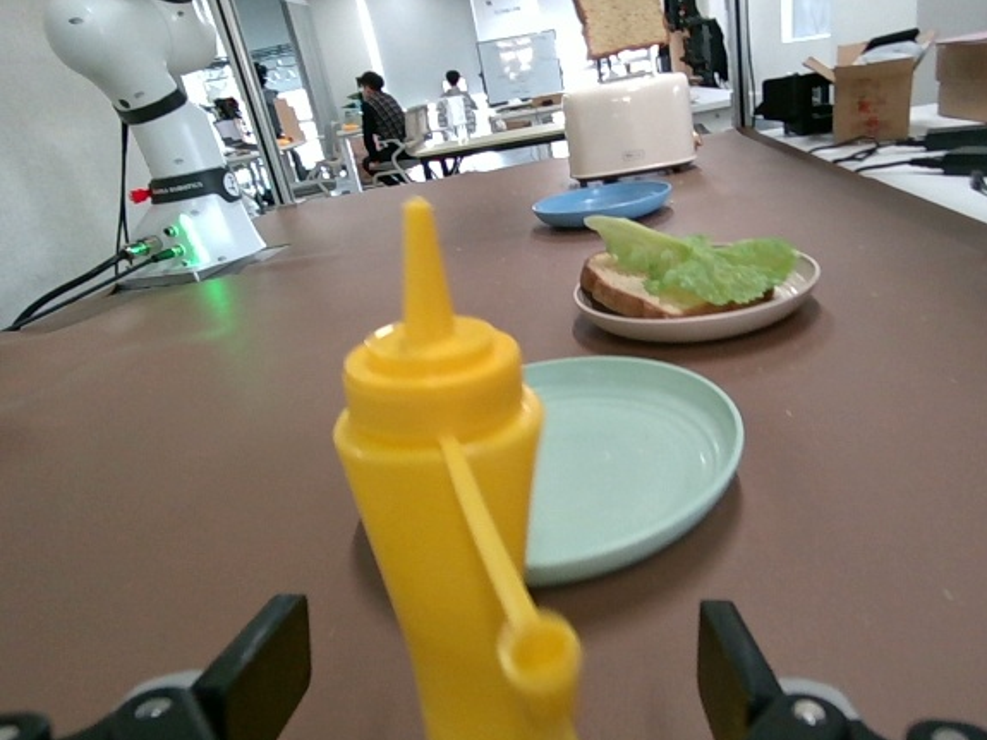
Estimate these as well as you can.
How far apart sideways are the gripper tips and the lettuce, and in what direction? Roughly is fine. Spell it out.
right by twelve centimetres

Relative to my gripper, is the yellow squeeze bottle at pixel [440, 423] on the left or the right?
left

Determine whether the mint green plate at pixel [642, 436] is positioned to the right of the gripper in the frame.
yes

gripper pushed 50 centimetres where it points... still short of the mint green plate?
no

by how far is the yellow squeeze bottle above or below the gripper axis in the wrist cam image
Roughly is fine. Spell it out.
up by five centimetres

